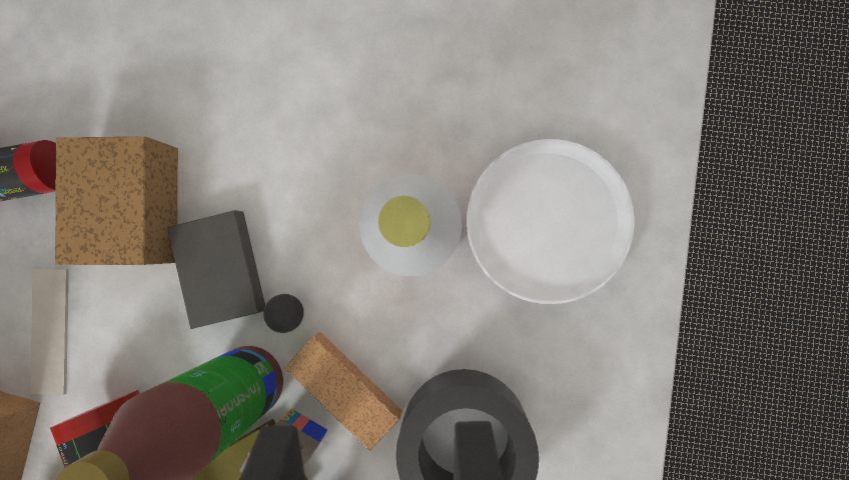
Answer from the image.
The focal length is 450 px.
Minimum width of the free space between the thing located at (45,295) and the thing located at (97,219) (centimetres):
2.9 cm
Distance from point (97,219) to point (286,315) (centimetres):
17.5 cm
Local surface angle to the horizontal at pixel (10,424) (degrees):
90°
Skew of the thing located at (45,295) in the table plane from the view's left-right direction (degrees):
90°
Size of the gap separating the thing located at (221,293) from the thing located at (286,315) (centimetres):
0.5 cm
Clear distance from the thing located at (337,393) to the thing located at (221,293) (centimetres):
4.9 cm
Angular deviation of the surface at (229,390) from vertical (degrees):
0°
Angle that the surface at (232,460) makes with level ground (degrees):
0°
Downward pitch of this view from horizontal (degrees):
87°
